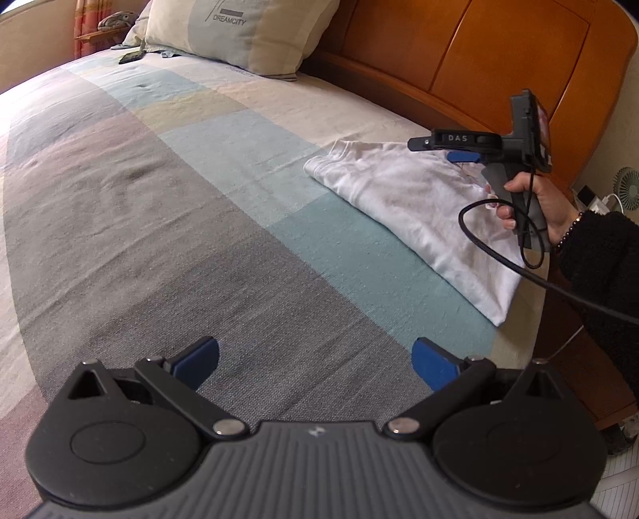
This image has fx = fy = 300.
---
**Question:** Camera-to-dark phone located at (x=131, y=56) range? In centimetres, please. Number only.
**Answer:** 65.2

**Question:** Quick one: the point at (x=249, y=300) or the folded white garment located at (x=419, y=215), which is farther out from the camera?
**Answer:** folded white garment located at (x=419, y=215)

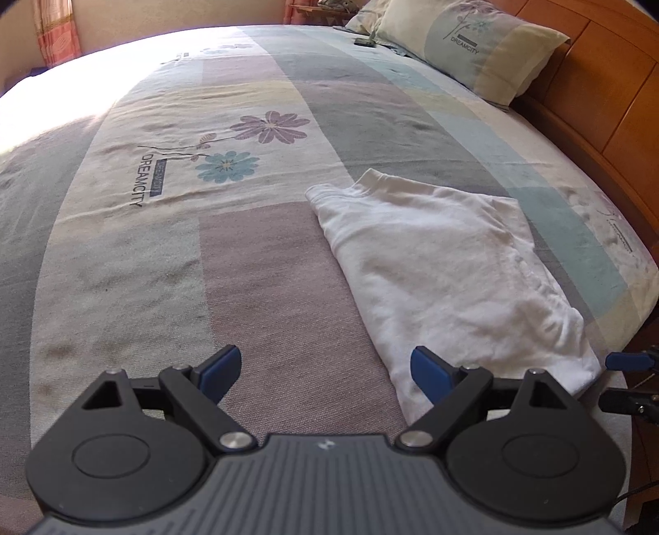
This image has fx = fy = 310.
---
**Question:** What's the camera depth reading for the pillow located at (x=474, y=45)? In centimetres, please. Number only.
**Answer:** 61.3

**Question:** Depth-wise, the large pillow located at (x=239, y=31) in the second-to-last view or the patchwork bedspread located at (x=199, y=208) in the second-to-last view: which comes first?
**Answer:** patchwork bedspread

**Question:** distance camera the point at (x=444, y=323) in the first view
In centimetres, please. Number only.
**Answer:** 24.8

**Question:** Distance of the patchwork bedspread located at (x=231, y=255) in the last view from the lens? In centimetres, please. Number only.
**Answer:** 24.0

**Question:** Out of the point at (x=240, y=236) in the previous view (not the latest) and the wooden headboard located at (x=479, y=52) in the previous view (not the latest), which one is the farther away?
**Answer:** wooden headboard located at (x=479, y=52) in the previous view (not the latest)

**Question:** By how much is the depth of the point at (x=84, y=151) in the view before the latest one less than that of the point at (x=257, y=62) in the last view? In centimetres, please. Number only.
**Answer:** 27.7

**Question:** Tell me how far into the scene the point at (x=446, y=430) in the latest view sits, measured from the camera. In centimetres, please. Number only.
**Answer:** 6.2

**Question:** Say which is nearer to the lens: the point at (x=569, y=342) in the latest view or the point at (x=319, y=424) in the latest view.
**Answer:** point at (x=319, y=424) in the latest view

